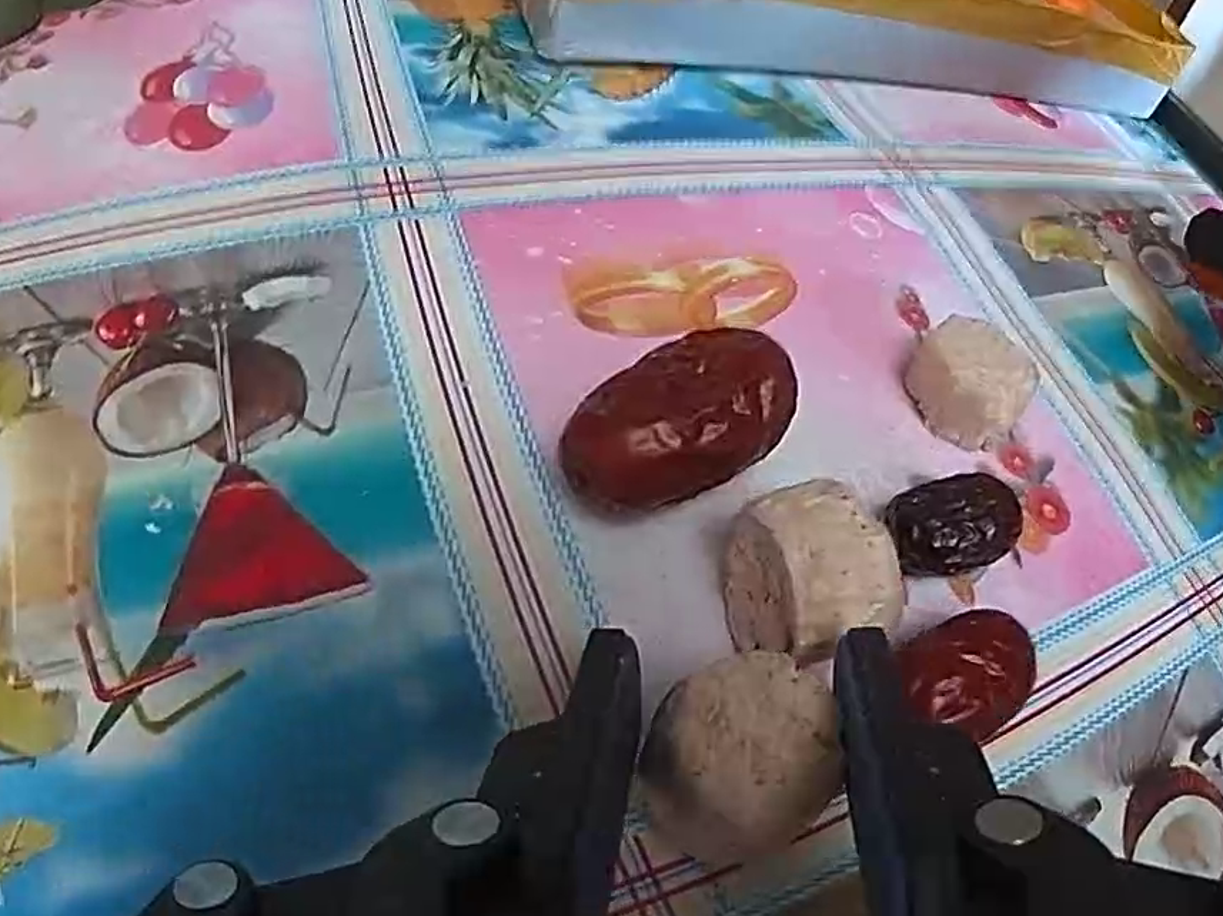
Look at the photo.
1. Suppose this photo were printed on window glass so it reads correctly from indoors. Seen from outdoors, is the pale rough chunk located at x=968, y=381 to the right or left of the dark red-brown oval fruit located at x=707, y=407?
left
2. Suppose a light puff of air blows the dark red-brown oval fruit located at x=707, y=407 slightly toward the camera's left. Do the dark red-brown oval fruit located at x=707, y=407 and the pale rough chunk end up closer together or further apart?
further apart
